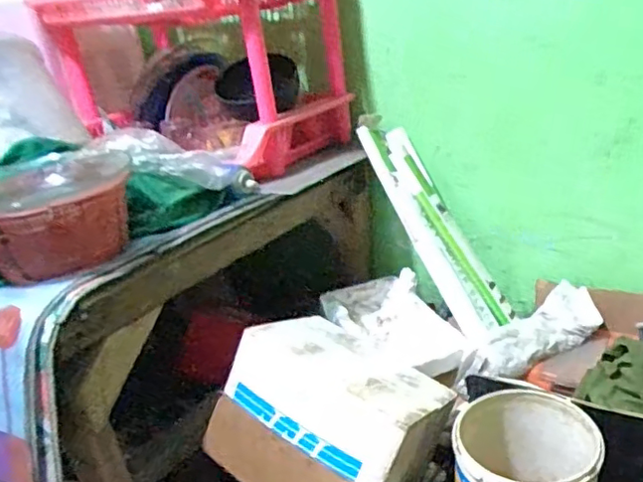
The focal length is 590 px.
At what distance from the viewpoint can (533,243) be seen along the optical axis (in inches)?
43.38

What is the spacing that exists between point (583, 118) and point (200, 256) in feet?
2.128

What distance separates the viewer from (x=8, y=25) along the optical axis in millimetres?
1086

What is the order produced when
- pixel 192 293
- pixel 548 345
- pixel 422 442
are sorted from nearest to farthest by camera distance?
pixel 422 442
pixel 192 293
pixel 548 345

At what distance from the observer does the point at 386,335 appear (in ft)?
3.571

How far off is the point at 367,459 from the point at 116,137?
21.45 inches

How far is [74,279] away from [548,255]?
80.7 centimetres

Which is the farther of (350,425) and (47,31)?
(47,31)

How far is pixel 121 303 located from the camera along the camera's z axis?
0.749m

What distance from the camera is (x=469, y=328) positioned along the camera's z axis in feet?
3.552

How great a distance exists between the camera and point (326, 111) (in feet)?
3.615

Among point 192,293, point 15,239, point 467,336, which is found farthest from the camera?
point 467,336

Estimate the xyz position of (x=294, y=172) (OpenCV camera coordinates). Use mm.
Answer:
(-41, -115, 1043)

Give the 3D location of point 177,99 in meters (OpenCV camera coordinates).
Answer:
(-0.252, -0.250, 1.134)

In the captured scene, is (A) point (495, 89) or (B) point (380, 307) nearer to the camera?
(A) point (495, 89)

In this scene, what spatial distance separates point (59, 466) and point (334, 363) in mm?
341

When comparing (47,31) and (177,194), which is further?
(47,31)

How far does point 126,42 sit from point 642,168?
100.5cm

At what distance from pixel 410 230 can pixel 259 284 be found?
292mm

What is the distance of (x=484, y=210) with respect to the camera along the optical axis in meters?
1.118

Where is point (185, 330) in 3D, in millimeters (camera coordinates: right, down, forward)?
(-189, 129, 869)

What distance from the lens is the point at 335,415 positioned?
743 millimetres

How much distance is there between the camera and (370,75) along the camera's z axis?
3.794ft
